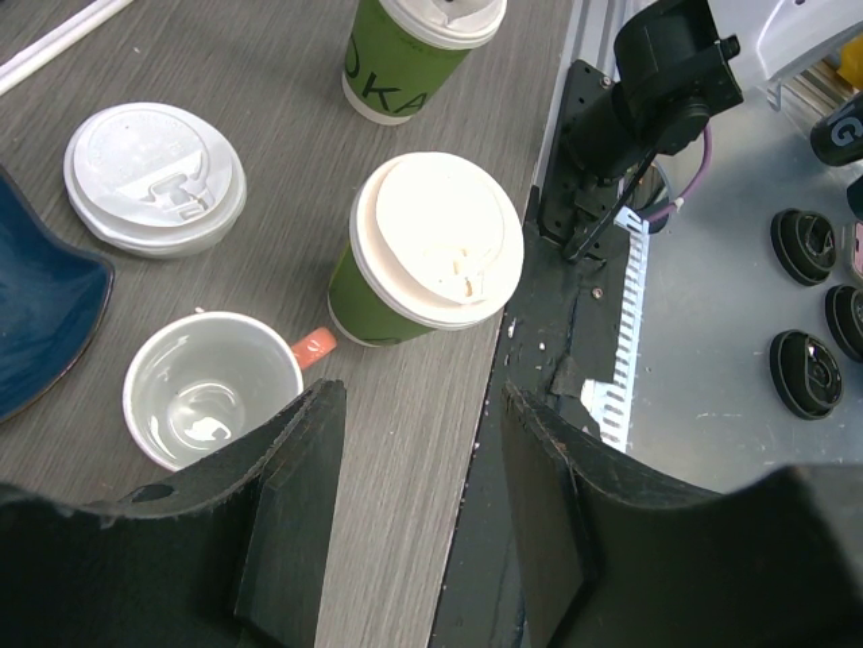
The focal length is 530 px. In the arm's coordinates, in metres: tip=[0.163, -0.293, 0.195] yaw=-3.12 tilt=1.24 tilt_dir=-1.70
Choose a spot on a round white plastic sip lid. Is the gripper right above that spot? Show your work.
Round white plastic sip lid: at (154, 176)
Where the gripper would land: (300, 451)
Error right in the picture ≈ -0.095 m
Error up in the picture ≈ 0.138 m
Picture right, in the arm's axes = (cos(yaw), sin(yaw)) = (cos(-3.12), sin(-3.12)) = (-1.000, -0.022)
Picture up, in the arm's axes = (-sin(yaw), cos(yaw)) = (0.022, -1.000)
Move = error right × picture right + error up × picture up = -0.095 × (-1.000, -0.022) + 0.138 × (0.022, -1.000) = (0.098, -0.136) m
Target = tip + move = (0.163, -0.293) + (0.098, -0.136) = (0.261, -0.429) m
Distance to move = √(0.098² + (-0.136)²) = 0.168 m
Lined up (within 0.02 m)? 0.168 ≥ 0.02, so no
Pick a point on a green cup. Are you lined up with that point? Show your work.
Green cup: at (379, 303)
Where the gripper would land: (300, 451)
Error right in the picture ≈ 0.016 m
Error up in the picture ≈ 0.062 m
Picture right, in the arm's axes = (cos(yaw), sin(yaw)) = (cos(-3.12), sin(-3.12)) = (-1.000, -0.022)
Picture up, in the arm's axes = (-sin(yaw), cos(yaw)) = (0.022, -1.000)
Move = error right × picture right + error up × picture up = 0.016 × (-1.000, -0.022) + 0.062 × (0.022, -1.000) = (-0.015, -0.062) m
Target = tip + move = (0.163, -0.293) + (-0.015, -0.062) = (0.148, -0.355) m
Distance to move = √((-0.015)² + (-0.062)²) = 0.064 m
Lined up (within 0.02 m)? 0.064 ≥ 0.02, so no
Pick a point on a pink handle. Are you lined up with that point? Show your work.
Pink handle: at (318, 343)
Where the gripper would land: (300, 451)
Error right in the picture ≈ -0.008 m (as if seen from straight overhead; perspective puts the point's pixel right of the landing spot)
Error up in the picture ≈ 0.043 m
Picture right, in the arm's axes = (cos(yaw), sin(yaw)) = (cos(-3.12), sin(-3.12)) = (-1.000, -0.022)
Picture up, in the arm's axes = (-sin(yaw), cos(yaw)) = (0.022, -1.000)
Move = error right × picture right + error up × picture up = -0.008 × (-1.000, -0.022) + 0.043 × (0.022, -1.000) = (0.009, -0.043) m
Target = tip + move = (0.163, -0.293) + (0.009, -0.043) = (0.172, -0.336) m
Distance to move = √(0.009² + (-0.043)²) = 0.044 m
Lined up (within 0.02 m)? 0.044 ≥ 0.02, so no
